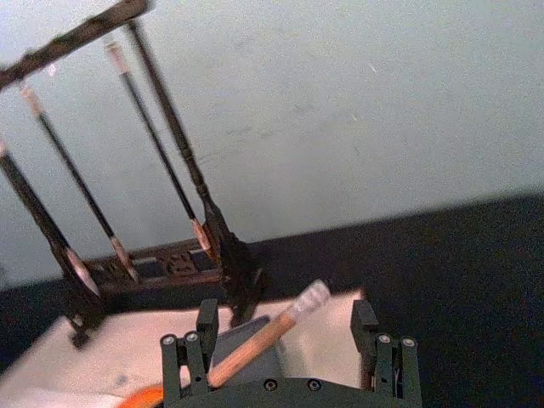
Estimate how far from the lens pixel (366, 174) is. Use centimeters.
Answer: Around 46.8 centimeters.
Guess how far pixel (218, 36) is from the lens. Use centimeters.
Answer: Around 42.8 centimeters.
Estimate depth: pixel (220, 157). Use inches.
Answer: Around 20.1 inches.
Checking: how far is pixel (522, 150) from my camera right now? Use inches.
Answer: Around 16.0 inches.
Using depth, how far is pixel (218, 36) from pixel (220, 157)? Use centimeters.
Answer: Around 16.7 centimeters.
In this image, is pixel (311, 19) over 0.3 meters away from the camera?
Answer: Yes.
